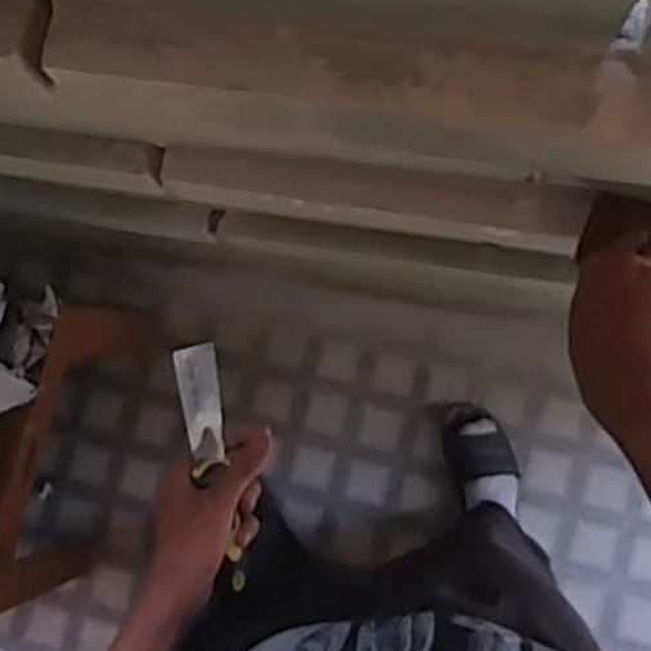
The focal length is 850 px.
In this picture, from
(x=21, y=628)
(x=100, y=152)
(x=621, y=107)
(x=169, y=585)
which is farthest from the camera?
(x=21, y=628)

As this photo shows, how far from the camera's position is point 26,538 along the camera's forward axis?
1523 mm

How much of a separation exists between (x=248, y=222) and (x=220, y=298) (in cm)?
53.1

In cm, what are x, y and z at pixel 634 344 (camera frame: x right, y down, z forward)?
(21.1, 1.3, 60.6)

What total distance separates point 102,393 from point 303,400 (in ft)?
1.26

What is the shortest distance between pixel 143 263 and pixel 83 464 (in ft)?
1.29

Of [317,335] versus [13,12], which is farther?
[317,335]

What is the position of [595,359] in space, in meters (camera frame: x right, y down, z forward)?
(0.189, 0.023, 0.618)

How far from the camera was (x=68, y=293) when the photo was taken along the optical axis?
5.166ft

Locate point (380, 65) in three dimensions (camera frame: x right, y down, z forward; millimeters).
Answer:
(30, -146, 477)

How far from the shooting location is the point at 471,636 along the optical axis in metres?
0.49

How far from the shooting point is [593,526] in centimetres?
155.6

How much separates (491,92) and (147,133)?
0.39 meters

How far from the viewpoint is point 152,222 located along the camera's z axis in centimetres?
109.9

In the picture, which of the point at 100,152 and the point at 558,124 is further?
the point at 100,152

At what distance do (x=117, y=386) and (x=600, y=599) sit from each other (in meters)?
0.95

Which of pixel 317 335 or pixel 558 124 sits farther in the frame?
pixel 317 335

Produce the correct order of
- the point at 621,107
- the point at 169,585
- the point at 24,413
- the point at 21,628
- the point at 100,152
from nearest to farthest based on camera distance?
the point at 621,107 < the point at 169,585 < the point at 100,152 < the point at 24,413 < the point at 21,628

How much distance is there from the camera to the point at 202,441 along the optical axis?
648mm

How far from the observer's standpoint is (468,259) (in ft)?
3.35

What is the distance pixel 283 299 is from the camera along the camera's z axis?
161.4 cm

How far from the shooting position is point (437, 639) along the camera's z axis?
49.5cm

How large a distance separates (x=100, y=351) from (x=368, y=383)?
1.673ft
